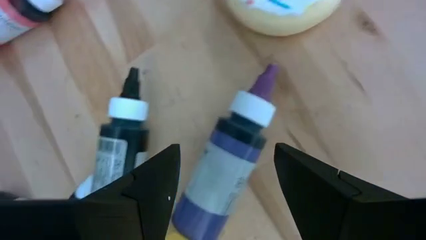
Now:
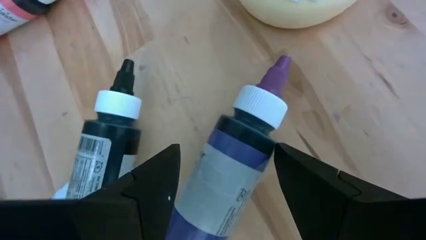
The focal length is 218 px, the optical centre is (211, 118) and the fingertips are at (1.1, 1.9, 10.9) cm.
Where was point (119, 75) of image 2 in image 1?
[127, 83]
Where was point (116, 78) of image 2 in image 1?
[125, 86]
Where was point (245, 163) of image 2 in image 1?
[242, 157]
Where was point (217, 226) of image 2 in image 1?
[220, 207]
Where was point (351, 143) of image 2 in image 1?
[328, 134]
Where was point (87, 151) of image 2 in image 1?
[107, 151]
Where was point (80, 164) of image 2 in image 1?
[102, 162]
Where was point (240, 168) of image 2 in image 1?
[237, 162]
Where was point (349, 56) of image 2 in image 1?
[328, 60]
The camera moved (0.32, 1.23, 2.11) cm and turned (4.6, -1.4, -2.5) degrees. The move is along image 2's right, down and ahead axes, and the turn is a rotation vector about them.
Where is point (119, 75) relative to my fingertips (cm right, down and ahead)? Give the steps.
Match in image 1: (127, 83)
Lens distortion: small
Corrected for the turn = (127, 83) rotated by (-4.6, 1.4, 2.5) degrees = (135, 98)
Parallax in y = 98 − 75 = 23 px
Pixels from centre = 98 − 118 = -20 px
Depth = (focal length × move down − pixels from centre × move ahead) ÷ parallax = (218 × 1.23 − (-20) × 2.11) ÷ 23 = (268.14 − (-42.2)) ÷ 23 = 310.34 ÷ 23 = 13.5 cm
Right of the camera = (x − centre x) × depth ÷ focal length = (119 − 211) × 13.5 ÷ 218 = -5.7 cm
Down from the camera = (y − centre y) × depth ÷ focal length = (75 − 118) × 13.5 ÷ 218 = -2.7 cm
From the fingertips = (right, down, depth) − fingertips = (-5.7, -2.7, 13.5) − (1.1, 1.9, 10.9) = (-6.8, -4.6, 2.6) cm
Between the fingers? no
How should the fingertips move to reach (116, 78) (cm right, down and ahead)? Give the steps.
Match in image 1: (125, 86)
Lens distortion: small
Corrected for the turn = (125, 86) rotated by (-4.6, 1.4, 2.5) degrees = (133, 100)
Parallax in y = 100 − 78 = 22 px
Pixels from centre = 100 − 118 = -18 px
Depth = (focal length × move down − pixels from centre × move ahead) ÷ parallax = (218 × 1.23 − (-18) × 2.11) ÷ 22 = (268.14 − (-37.98)) ÷ 22 = 306.12 ÷ 22 = 13.9 cm
Right of the camera = (x − centre x) × depth ÷ focal length = (116 − 211) × 13.9 ÷ 218 = -6.1 cm
Down from the camera = (y − centre y) × depth ÷ focal length = (78 − 118) × 13.9 ÷ 218 = -2.6 cm
From the fingertips = (right, down, depth) − fingertips = (-6.1, -2.6, 13.9) − (1.1, 1.9, 10.9) = (-7.2, -4.5, 3.0) cm
Between the fingers? no
